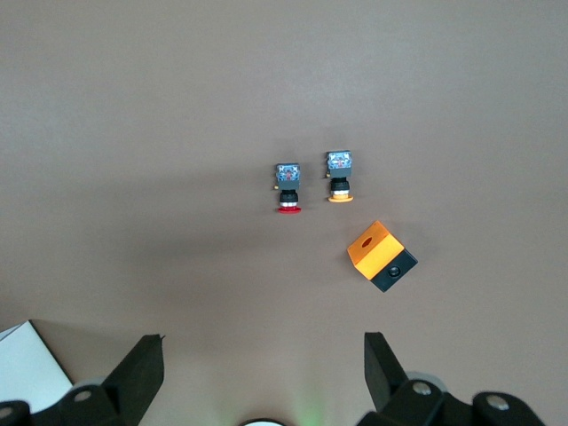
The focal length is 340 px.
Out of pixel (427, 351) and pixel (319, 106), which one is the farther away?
pixel (427, 351)
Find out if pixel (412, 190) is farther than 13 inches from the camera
yes
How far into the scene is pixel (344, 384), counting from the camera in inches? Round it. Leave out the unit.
26
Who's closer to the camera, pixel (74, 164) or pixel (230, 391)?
pixel (74, 164)
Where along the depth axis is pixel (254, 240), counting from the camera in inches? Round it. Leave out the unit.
23
